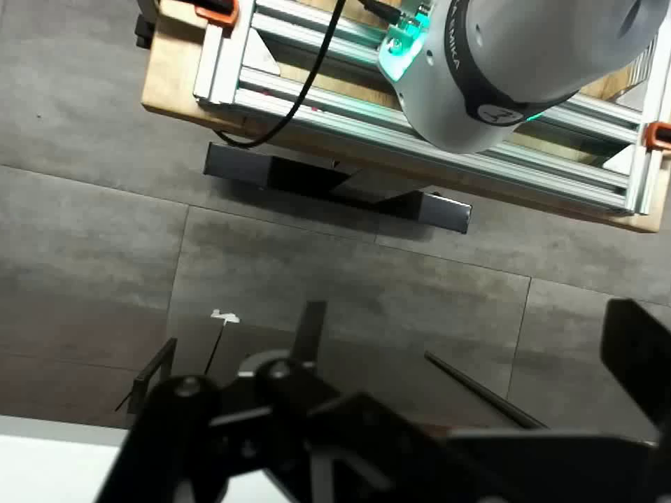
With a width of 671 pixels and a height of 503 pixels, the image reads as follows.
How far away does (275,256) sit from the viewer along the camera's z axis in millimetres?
1258

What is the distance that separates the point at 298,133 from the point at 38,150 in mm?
917

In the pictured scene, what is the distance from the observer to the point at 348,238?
127.7cm

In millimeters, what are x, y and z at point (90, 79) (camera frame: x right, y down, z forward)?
(-542, -383, 1186)

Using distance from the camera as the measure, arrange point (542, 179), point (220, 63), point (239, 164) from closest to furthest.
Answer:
1. point (220, 63)
2. point (542, 179)
3. point (239, 164)

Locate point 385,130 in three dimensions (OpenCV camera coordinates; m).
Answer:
(0.048, -0.115, 0.485)

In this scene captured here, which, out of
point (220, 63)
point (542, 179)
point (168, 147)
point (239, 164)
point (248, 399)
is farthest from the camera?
point (168, 147)

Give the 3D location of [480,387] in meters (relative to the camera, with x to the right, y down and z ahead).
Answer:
(0.268, 0.253, 0.931)

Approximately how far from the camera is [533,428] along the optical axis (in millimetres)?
726

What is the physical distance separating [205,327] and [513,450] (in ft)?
3.36

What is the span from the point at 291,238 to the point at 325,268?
11.2cm

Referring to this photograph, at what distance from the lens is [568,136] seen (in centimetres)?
53.0

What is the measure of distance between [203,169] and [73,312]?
42.6 centimetres

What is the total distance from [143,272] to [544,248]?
1015 millimetres

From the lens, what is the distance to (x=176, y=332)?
96.8 cm

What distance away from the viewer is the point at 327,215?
49.88 inches

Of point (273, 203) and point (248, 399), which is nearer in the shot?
point (248, 399)

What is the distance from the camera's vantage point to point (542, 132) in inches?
20.86

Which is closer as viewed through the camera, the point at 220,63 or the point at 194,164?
the point at 220,63

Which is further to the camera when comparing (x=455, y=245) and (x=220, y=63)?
(x=455, y=245)

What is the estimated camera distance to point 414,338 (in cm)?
131.7

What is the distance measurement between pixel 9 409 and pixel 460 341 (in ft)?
3.48

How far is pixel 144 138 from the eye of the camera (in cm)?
120.6
